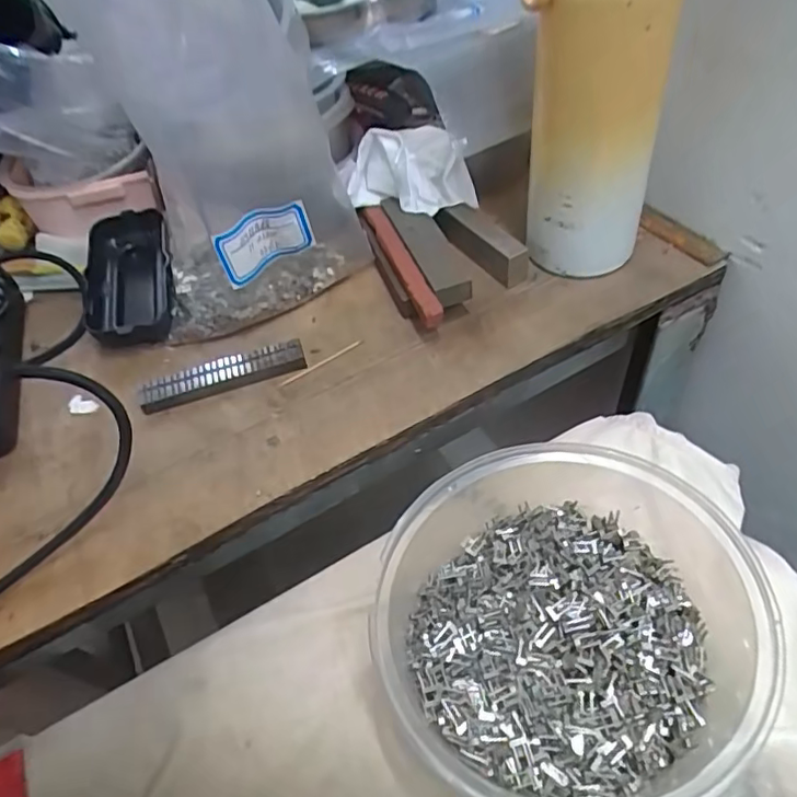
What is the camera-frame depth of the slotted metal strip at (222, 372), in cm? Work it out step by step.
Opposite edges: (139, 400), (302, 350)
Physical size across the view ≈ 10.2 cm
Size in the image = sqrt((302 - 139)^2 + (400 - 350)^2) = 170 px
Focal length ≈ 630 px
Depth = focal length * physical size / size in the image = 630 * 10.2 / 170 = 37.8 cm
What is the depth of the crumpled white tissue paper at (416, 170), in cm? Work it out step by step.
Opposite edges: (339, 176), (468, 169)
Physical size across the view ≈ 8.8 cm
Size in the image = sqrt((468 - 339)^2 + (176 - 169)^2) = 129 px
Depth = focal length * physical size / size in the image = 630 * 8.8 / 129 = 43.0 cm
